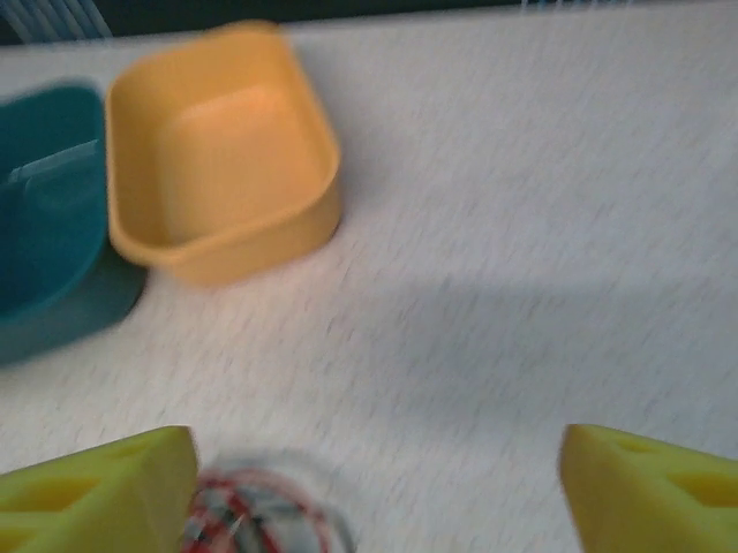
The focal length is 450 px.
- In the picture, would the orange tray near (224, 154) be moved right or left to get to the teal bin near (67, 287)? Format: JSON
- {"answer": "left"}
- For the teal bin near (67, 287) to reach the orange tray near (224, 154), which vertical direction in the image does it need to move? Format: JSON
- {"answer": "up"}
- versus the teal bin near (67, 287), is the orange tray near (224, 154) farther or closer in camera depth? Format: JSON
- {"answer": "farther"}
